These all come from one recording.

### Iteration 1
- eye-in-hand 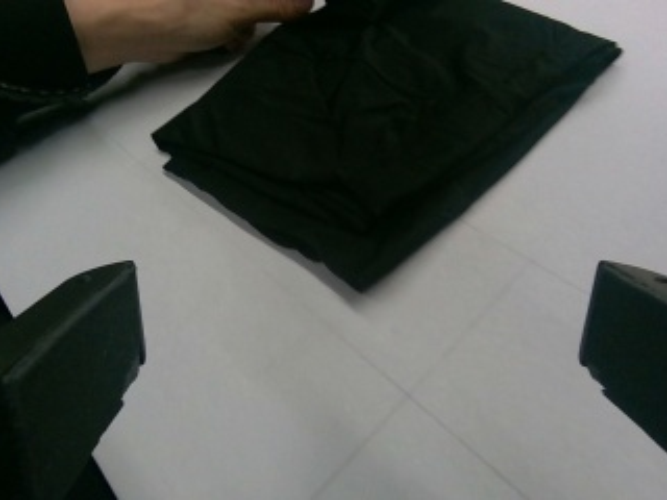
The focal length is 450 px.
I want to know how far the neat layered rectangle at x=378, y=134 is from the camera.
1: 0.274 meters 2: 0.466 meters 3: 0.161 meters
1
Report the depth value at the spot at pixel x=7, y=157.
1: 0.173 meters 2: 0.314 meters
2

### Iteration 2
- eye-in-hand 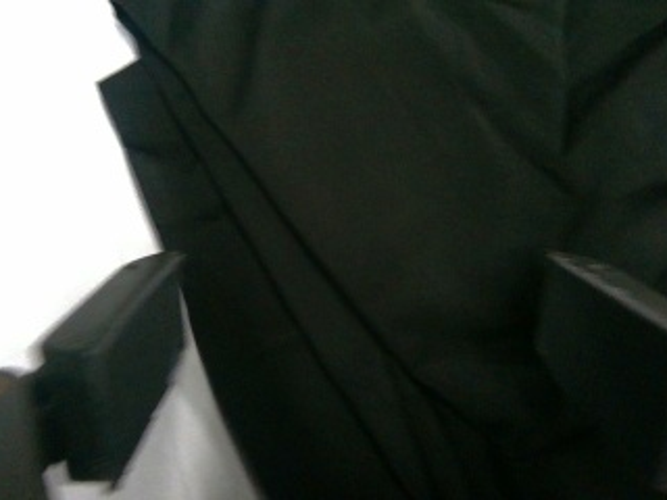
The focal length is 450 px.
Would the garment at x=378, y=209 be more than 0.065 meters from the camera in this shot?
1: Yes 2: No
1
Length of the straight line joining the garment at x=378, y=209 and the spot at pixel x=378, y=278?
0.015 meters
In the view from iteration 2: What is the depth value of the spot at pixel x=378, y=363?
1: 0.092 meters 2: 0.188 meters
1
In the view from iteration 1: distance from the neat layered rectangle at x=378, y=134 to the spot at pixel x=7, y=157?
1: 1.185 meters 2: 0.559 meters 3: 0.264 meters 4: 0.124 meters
3
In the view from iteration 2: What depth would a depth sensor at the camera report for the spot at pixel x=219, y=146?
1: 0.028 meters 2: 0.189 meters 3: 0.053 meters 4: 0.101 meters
4
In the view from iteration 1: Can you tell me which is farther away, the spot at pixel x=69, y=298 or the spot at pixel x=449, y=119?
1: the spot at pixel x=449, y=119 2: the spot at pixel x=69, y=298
1
